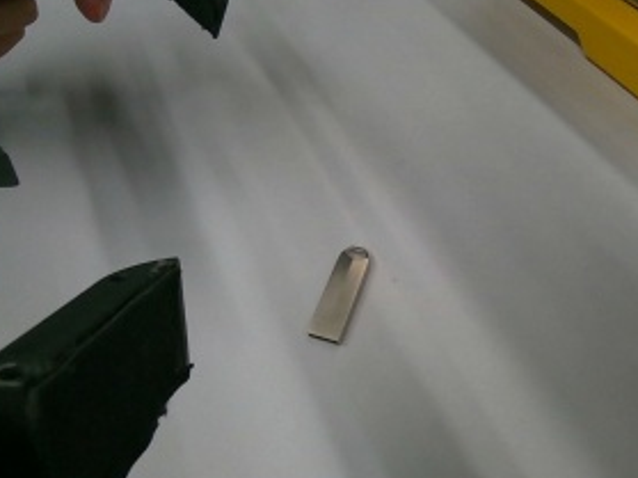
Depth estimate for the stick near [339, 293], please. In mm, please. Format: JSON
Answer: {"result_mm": 187}
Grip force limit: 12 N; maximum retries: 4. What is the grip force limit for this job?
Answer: 12 N
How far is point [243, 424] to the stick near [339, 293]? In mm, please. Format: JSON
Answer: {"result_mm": 56}
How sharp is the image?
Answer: The image is somewhat soft and grainy rather than crisp.
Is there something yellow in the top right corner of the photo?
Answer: Yes, part of a yellow object is visible in the top right corner.
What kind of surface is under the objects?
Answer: It is a smooth, plain surface that looks white or light grey.
